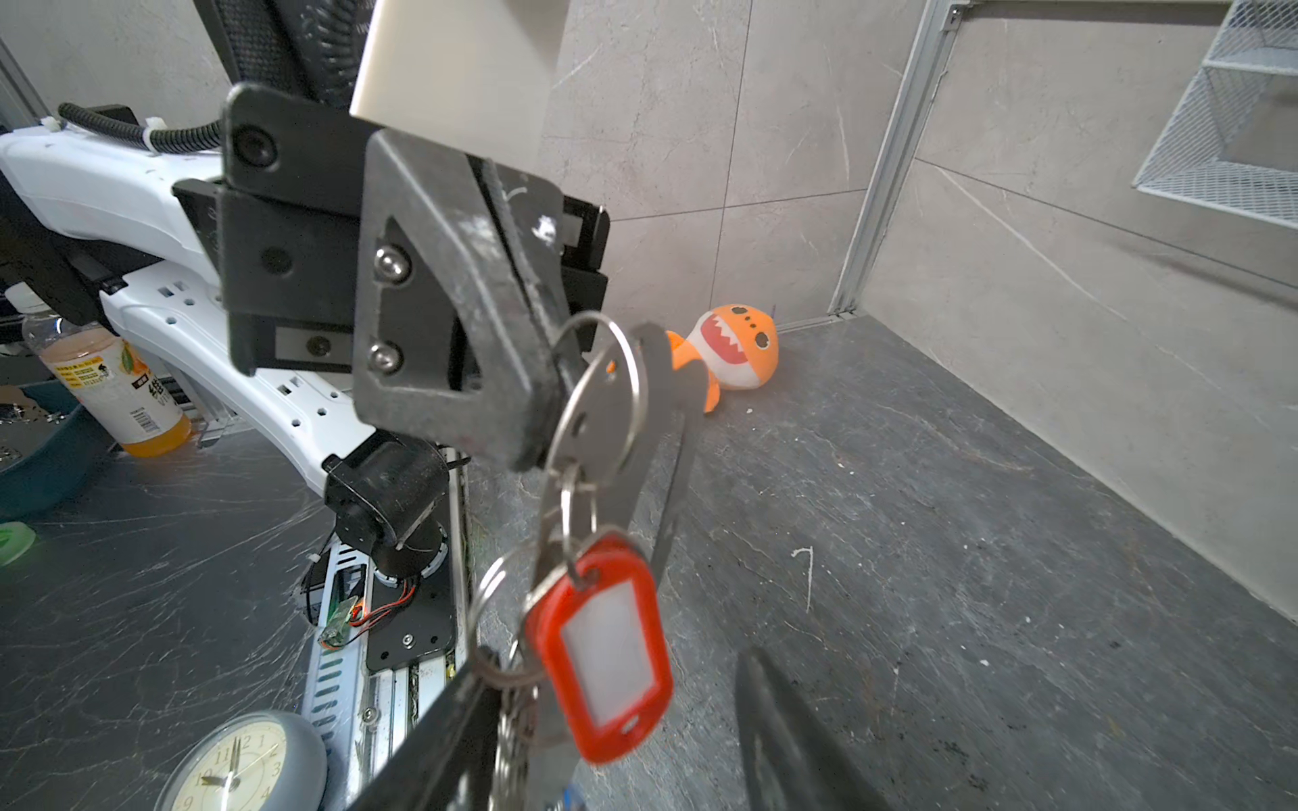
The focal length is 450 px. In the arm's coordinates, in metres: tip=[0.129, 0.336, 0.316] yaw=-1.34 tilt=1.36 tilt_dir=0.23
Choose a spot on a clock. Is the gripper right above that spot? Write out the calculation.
Clock: at (254, 767)
Going straight down, the gripper lands at: (614, 666)
Offset right in the picture ~ -0.227 m
Offset up in the picture ~ 0.051 m (as if seen from straight overhead; perspective puts the point's pixel below the landing spot)
Picture right, in the arm's axes = (cos(yaw), sin(yaw)) = (cos(-1.34), sin(-1.34)) = (0.229, -0.973)
Picture up, in the arm's axes = (-sin(yaw), cos(yaw)) = (0.973, 0.229)
Move = offset right * picture right + offset up * picture up = -0.227 * (0.229, -0.973) + 0.051 * (0.973, 0.229) = (-0.002, 0.233) m
Target = tip + move = (0.129, 0.336) + (-0.002, 0.233) = (0.127, 0.569) m
Distance to move = sqrt((-0.002)**2 + 0.233**2) = 0.233 m
Lined up (within 0.02 m)? 0.233 >= 0.02, so no
